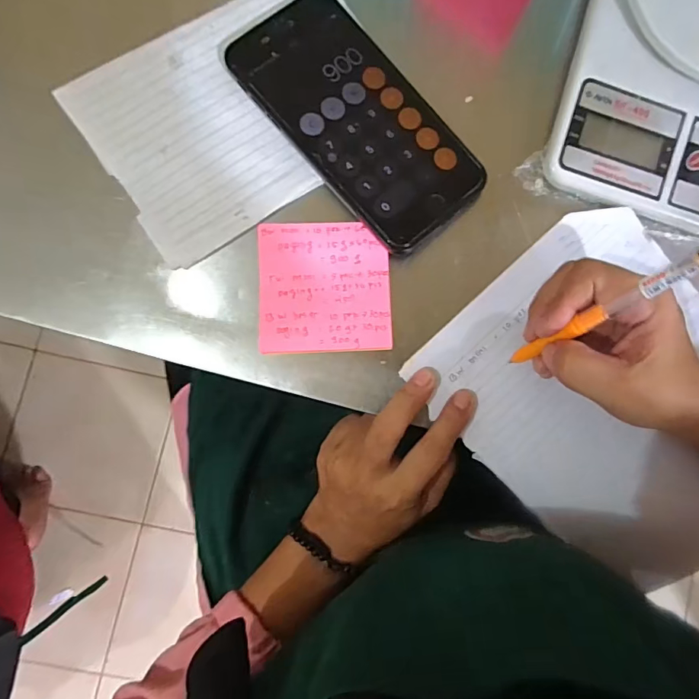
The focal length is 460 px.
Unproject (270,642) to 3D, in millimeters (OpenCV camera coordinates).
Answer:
(-46, 183, 298)

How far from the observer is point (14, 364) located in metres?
1.068

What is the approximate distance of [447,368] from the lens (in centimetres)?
27.6

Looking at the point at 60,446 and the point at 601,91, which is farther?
the point at 60,446

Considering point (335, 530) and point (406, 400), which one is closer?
point (406, 400)

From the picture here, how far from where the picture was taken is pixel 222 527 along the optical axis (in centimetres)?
44.2

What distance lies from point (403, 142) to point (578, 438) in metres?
0.212

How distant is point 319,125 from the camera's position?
0.279m

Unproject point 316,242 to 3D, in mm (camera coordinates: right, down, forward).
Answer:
(-16, -63, 282)

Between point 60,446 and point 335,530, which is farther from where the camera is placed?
point 60,446

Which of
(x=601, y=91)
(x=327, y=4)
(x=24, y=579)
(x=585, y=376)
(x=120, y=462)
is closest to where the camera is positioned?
(x=585, y=376)

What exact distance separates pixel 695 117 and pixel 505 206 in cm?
12.7

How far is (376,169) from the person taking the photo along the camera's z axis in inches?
10.88

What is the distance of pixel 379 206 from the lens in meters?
0.273

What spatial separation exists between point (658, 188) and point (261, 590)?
362mm

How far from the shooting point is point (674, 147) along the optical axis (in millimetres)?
254

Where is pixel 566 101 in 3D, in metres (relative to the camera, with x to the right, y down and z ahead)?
(0.133, -0.150, 0.262)

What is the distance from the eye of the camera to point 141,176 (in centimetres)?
29.3

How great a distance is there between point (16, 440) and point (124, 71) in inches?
38.99

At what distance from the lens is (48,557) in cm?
101.9

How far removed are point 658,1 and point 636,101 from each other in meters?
0.056

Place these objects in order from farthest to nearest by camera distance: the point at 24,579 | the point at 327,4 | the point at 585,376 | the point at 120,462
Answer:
the point at 120,462, the point at 24,579, the point at 327,4, the point at 585,376

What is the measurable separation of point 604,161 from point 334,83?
6.72 inches
